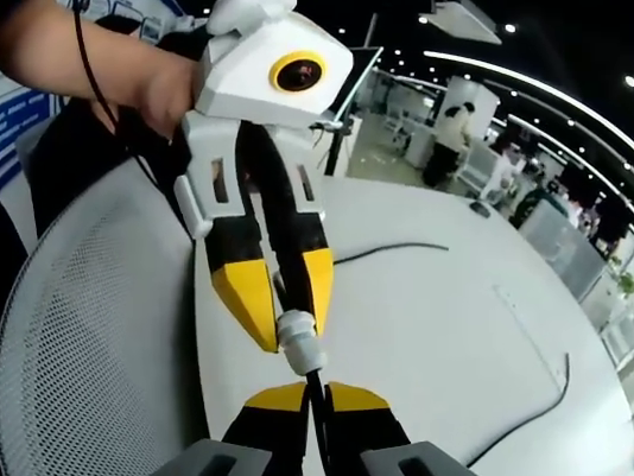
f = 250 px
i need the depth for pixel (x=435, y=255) Approximately 49.3 centimetres
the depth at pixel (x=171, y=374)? Approximately 19.6 centimetres
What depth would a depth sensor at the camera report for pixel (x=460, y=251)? Approximately 54.7 centimetres
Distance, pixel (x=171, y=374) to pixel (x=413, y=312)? Approximately 33.2 centimetres
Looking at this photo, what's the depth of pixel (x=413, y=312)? Approximately 34.6 centimetres
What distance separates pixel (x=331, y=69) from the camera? Approximately 11.0 centimetres
